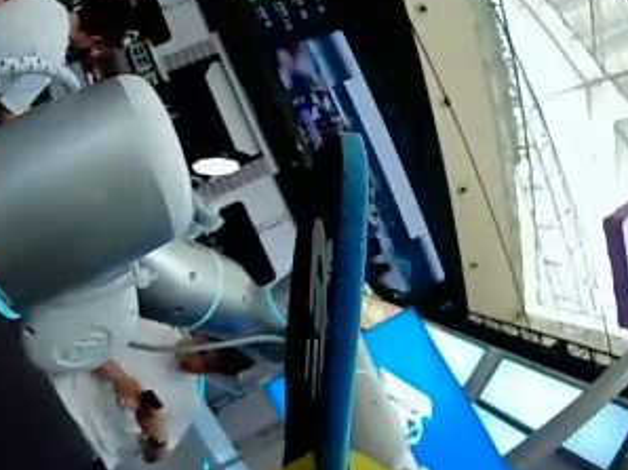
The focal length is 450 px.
**Question:** Identify the one closer to the camera: point (622, 462) or point (293, 85).
**Answer:** point (622, 462)

**Question:** Which is nearer in depth, point (81, 24) or point (473, 235)?
**Answer:** point (81, 24)

**Question:** Give the depth of point (144, 66) relative to the camera. (Unit: m) Leave out the unit.
**Answer:** 5.31

**Question:** Please tell me the depth of point (296, 45) as seen from the camera. (Unit: m) Leave out the unit.
**Answer:** 7.10

**Question:** how far is it point (622, 462) to point (81, 24)
(Unit: m) Leave out the unit.
**Answer:** 3.55

